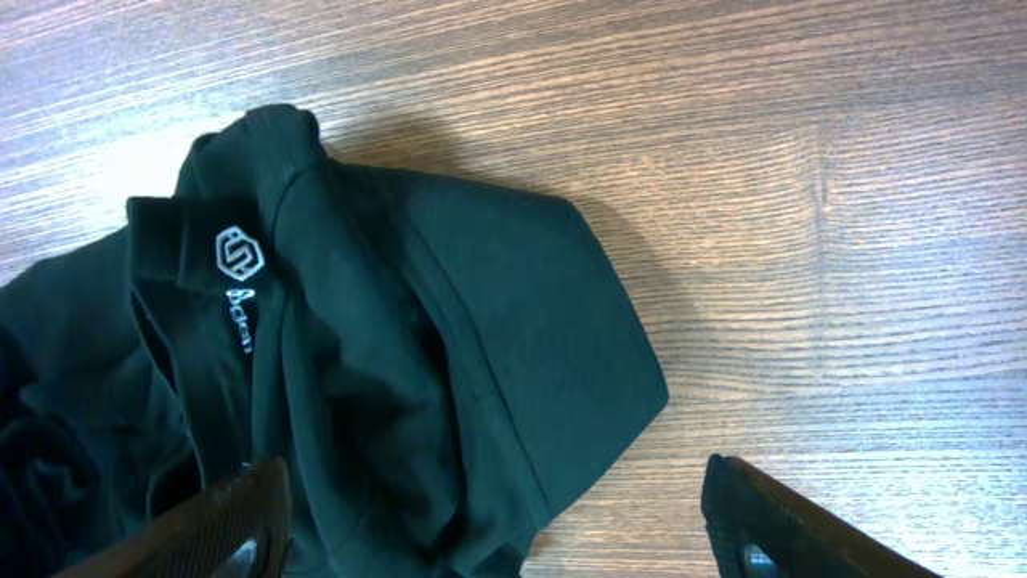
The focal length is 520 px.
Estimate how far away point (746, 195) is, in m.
0.201
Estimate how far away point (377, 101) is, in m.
0.222
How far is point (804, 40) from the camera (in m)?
0.192
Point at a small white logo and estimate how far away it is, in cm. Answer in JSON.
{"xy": [241, 254], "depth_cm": 18.6}
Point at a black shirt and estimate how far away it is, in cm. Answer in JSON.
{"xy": [401, 354], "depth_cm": 19.0}
